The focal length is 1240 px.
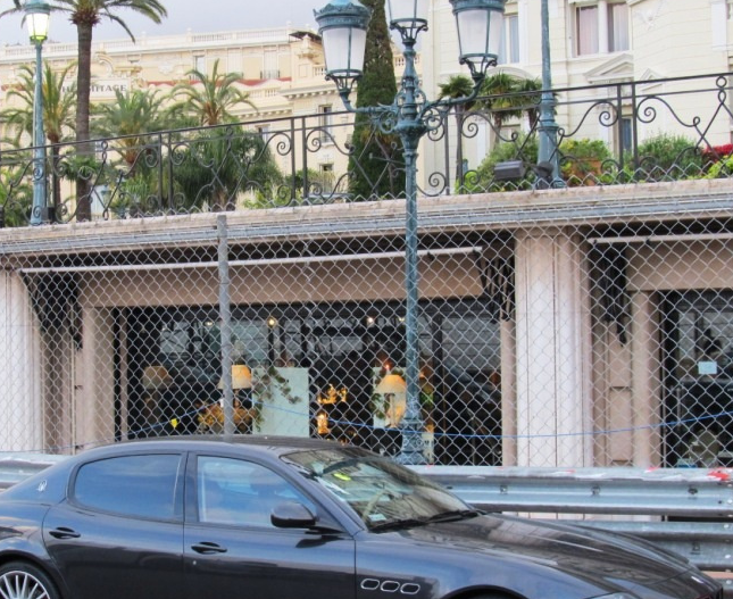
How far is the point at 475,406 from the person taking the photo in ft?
38.3

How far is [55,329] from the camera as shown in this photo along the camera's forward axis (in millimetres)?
12887

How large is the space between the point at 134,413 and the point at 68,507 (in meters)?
6.51

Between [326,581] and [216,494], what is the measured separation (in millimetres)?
887

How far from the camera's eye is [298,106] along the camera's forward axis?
64031mm

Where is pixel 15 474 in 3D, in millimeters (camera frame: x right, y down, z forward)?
(-2695, 1343, 9392)

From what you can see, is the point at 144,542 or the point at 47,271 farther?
the point at 47,271

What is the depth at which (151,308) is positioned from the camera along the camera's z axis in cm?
1292

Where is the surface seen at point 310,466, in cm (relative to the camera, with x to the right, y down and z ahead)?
(-30, 90, 663)

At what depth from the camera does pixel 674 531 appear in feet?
24.5

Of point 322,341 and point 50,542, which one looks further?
point 322,341

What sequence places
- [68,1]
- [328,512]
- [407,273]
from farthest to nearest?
1. [68,1]
2. [407,273]
3. [328,512]

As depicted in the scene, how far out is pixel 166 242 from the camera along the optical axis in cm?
1075

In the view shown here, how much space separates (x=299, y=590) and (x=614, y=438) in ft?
16.7

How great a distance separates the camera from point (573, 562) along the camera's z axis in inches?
233

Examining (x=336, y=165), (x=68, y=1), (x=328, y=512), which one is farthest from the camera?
(x=336, y=165)

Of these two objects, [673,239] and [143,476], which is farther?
[673,239]

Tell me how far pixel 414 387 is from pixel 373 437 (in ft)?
11.7

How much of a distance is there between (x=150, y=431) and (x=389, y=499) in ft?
23.5

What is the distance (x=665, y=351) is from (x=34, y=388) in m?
6.38

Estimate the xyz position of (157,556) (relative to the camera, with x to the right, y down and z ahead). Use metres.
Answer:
(-1.12, 1.37, 6.56)

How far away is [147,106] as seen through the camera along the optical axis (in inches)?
1918

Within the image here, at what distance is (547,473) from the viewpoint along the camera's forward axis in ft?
25.4
